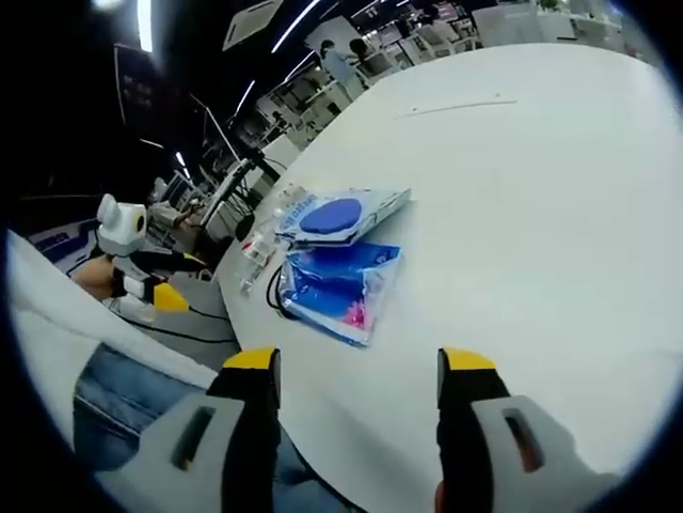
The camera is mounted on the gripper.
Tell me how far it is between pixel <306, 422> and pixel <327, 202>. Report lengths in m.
0.309
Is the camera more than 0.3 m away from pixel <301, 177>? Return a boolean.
True
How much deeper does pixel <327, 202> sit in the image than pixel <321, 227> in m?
0.068
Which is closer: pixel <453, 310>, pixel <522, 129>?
pixel <453, 310>
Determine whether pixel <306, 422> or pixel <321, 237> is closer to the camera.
pixel <306, 422>
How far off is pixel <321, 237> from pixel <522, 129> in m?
0.311
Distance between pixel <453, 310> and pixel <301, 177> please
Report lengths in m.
0.557
